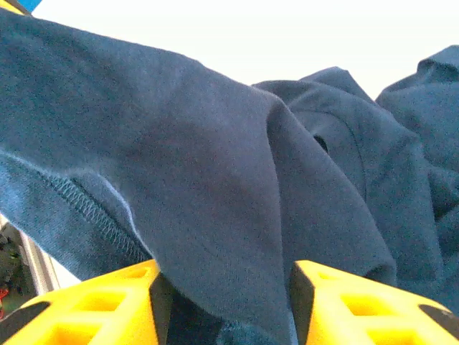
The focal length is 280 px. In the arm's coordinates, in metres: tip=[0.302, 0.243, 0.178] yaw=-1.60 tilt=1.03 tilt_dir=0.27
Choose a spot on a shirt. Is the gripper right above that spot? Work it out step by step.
Shirt: pixel (215, 195)
Going straight down, the gripper lands at: (232, 273)
Offset right in the picture: about 0.001 m
Offset up in the picture: about 0.022 m
Picture right, in the arm's axes = (cos(yaw), sin(yaw)) = (cos(-1.60), sin(-1.60)) = (-0.029, -1.000)
Picture up, in the arm's axes = (-sin(yaw), cos(yaw)) = (1.000, -0.029)
Move = offset right * picture right + offset up * picture up = 0.001 * (-0.029, -1.000) + 0.022 * (1.000, -0.029) = (0.022, -0.002) m
Target = tip + move = (0.302, 0.243) + (0.022, -0.002) = (0.324, 0.241) m
Length of the move = sqrt(0.022^2 + (-0.002)^2) = 0.022 m
Lined up (within 0.02 m)? 0.022 >= 0.02, so no
